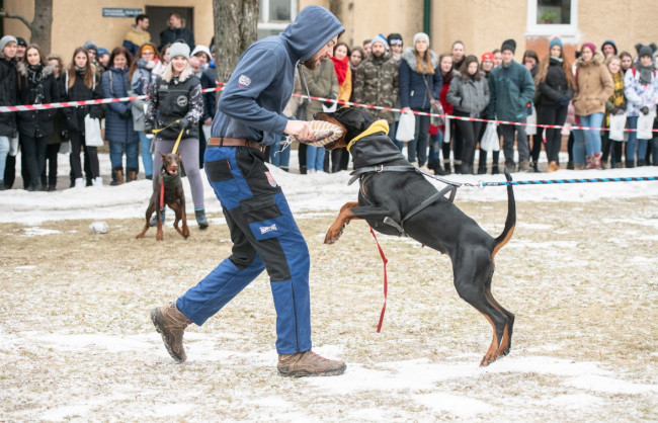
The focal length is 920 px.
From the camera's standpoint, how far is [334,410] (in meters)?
4.13

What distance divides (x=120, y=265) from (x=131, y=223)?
2.28 metres

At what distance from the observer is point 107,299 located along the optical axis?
6.43m

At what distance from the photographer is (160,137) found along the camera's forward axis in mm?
9117

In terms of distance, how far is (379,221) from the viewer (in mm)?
4898

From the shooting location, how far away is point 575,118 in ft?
47.3

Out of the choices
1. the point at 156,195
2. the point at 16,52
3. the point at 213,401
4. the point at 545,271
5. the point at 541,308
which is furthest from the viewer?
the point at 16,52

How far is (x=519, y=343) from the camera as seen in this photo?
528 cm

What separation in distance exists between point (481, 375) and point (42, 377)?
2222 mm

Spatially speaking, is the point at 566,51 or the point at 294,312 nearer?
the point at 294,312

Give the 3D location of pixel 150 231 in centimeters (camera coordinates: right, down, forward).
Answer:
(-184, 20, 946)

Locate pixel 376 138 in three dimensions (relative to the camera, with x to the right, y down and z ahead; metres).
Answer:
(0.26, -0.40, 5.02)

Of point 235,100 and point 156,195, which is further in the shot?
point 156,195

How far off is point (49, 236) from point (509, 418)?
6244mm

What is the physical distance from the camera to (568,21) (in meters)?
17.6

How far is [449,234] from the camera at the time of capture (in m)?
4.73

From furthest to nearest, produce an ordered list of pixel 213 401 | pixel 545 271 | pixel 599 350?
pixel 545 271 > pixel 599 350 > pixel 213 401

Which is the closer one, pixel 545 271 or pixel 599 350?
pixel 599 350

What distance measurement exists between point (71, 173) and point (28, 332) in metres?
7.05

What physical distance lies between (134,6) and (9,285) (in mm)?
11159

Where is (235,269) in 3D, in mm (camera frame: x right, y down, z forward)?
(-489, 304, 4801)

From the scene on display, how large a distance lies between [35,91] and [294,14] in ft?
25.0

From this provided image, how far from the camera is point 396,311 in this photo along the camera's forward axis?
6.07 metres
